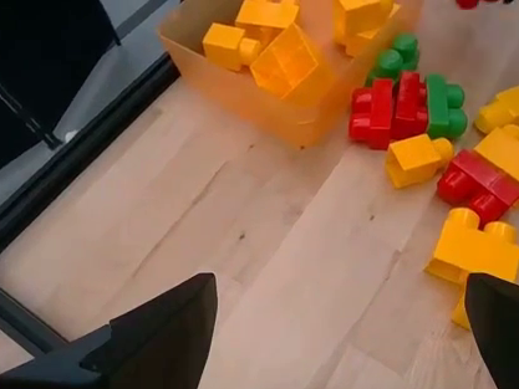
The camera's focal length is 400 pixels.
How far should the end effector advance along its axis to be level with the orange tray near (213, 68)? Answer in centimeters. Answer: approximately 29.4 cm
pointing at the orange tray near (213, 68): required horizontal and vertical move
Answer in centimeters. Answer: 9.2 cm to the left, 6.6 cm up
